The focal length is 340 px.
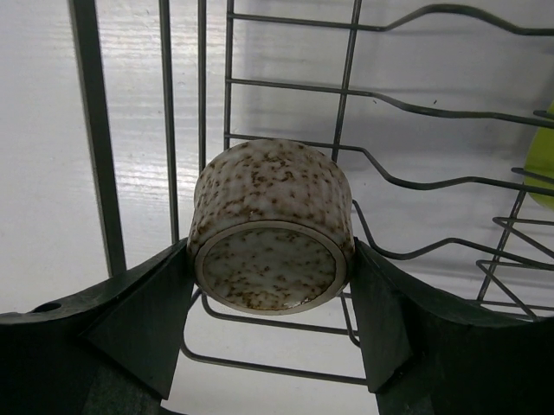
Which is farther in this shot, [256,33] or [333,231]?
[256,33]

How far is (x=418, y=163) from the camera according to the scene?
21.1cm

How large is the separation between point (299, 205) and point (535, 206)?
0.608ft

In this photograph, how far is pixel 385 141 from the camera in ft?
0.679

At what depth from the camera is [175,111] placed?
208 millimetres

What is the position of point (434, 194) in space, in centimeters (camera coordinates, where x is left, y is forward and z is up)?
(-9.8, 21.9, 0.8)

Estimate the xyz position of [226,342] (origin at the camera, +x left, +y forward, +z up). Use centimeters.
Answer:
(4.9, 28.8, -11.6)

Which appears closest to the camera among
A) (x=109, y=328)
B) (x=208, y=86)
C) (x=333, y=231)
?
(x=109, y=328)

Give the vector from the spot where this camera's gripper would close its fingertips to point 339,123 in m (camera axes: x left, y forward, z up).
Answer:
(-0.039, 0.055, 0.068)

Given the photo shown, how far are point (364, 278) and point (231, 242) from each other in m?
0.050

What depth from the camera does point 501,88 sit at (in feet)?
0.622

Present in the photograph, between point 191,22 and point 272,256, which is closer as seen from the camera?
point 272,256

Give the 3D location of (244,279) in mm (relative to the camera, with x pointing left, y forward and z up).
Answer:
(15, 133, -29)

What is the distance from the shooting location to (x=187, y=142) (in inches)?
8.49

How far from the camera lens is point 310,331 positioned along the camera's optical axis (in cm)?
27.5

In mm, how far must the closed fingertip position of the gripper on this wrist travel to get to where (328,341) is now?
165

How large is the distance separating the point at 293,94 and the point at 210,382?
0.867 feet

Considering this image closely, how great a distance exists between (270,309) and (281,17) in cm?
15.0

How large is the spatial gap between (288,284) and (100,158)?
3.17 inches

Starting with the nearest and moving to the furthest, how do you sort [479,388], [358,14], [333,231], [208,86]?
[479,388]
[333,231]
[358,14]
[208,86]

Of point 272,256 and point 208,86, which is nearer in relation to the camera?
point 272,256

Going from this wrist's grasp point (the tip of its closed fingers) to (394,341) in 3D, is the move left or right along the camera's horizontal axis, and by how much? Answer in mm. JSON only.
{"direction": "right", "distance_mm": 35}

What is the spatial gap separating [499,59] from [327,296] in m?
0.160

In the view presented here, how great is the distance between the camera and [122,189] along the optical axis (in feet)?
0.768

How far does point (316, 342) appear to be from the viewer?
0.920 feet

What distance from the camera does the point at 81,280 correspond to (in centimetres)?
27.1

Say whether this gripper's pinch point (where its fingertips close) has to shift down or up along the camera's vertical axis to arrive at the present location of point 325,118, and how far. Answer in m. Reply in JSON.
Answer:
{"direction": "up", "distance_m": 0.071}
